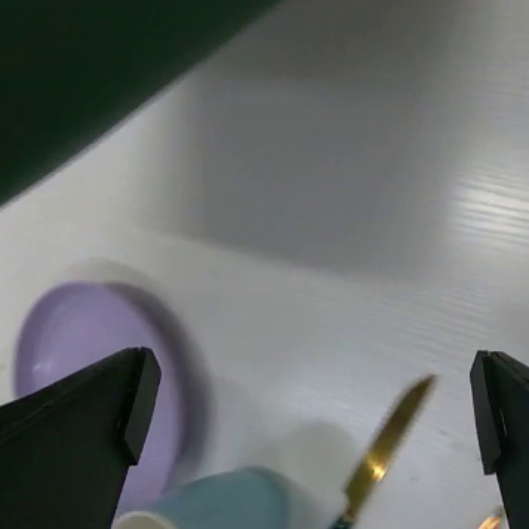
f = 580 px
To be level with the plate @ (71, 353), the gripper must still advance 0.203 meters.
To center on the plate @ (71, 353), the arm must translate left.
